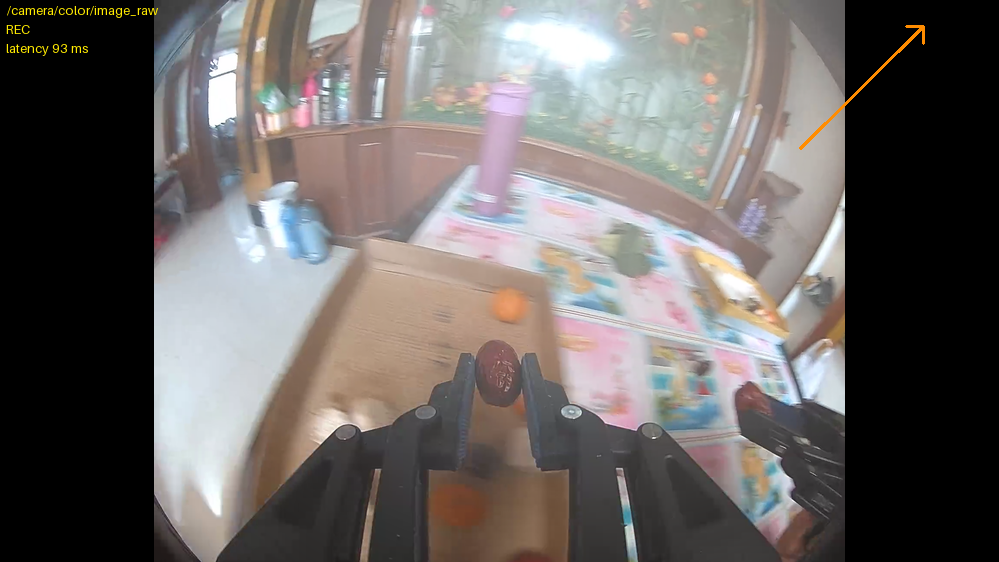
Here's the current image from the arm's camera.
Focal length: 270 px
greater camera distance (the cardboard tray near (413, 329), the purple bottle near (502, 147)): the purple bottle
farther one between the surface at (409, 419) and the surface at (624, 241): the surface at (624, 241)
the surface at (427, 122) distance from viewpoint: 1078 mm
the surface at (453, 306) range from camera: 265 mm
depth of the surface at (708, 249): 502 mm
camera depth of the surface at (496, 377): 117 mm
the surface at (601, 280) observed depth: 358 mm
